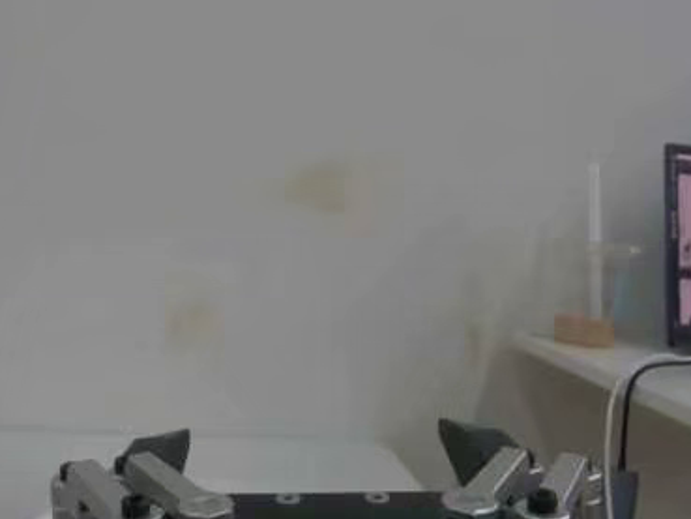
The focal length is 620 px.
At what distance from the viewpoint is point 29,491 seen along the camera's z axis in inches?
21.53

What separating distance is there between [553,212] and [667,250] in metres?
0.142

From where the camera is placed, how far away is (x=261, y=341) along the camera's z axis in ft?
2.494

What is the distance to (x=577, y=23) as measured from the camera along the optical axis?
83.7cm

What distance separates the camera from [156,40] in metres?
0.706

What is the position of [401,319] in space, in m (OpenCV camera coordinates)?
(0.071, 0.078, 0.806)

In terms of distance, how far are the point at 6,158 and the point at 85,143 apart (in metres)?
0.090

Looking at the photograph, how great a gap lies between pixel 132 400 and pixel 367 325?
1.012 ft

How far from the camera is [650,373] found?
2.098 ft

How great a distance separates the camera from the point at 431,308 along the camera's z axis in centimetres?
81.6

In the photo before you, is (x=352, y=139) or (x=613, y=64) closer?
(x=352, y=139)

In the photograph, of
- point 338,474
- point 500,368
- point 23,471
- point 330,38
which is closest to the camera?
point 23,471

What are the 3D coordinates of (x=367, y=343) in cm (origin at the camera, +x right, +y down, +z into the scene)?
(2.7, 10.9, 79.6)

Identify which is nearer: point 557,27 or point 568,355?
point 568,355

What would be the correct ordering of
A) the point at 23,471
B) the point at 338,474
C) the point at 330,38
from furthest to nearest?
the point at 330,38, the point at 338,474, the point at 23,471

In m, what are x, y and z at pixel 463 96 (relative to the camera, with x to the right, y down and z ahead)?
(0.146, -0.204, 0.805)

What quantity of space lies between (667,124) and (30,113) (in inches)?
32.15

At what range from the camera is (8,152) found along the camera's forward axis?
2.221 feet

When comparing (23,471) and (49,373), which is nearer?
(23,471)

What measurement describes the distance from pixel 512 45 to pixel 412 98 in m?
0.148

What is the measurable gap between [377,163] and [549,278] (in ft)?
0.937

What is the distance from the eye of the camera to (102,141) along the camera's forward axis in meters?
0.697

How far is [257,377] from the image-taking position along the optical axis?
762 mm
